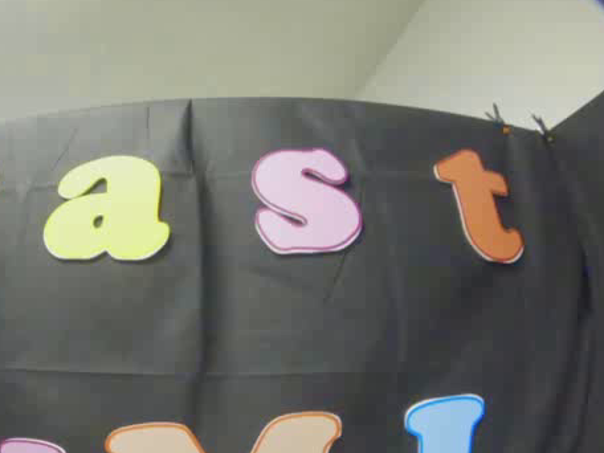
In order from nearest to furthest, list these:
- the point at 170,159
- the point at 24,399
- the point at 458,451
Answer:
the point at 24,399, the point at 458,451, the point at 170,159

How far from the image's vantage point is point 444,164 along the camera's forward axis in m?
0.933

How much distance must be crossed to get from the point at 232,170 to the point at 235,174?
11 millimetres

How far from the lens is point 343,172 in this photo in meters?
0.860

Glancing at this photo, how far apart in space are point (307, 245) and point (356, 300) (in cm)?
13.3

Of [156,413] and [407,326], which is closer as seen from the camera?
[156,413]

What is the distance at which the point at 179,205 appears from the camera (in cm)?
74.1

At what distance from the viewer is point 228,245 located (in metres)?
0.726

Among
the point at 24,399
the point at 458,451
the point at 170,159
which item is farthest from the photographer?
the point at 170,159

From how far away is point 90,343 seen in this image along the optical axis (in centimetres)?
58.5

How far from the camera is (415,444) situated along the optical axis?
2.088ft

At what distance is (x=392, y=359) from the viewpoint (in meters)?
0.692

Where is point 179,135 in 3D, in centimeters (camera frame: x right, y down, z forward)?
(-22.3, -21.0, 82.6)

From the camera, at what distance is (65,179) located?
728mm

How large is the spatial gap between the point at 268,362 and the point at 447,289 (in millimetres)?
376

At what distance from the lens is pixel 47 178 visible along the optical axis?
727 mm

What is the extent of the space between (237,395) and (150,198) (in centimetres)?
41.4

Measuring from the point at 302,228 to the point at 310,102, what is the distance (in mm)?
372

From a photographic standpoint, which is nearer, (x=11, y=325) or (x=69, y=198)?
(x=11, y=325)

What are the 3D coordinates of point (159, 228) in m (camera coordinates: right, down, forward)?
(-0.238, 0.001, 0.711)

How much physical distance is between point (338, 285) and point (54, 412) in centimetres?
52.1

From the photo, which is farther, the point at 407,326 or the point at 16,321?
the point at 407,326

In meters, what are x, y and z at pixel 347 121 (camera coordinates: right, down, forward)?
(0.118, -0.266, 0.946)
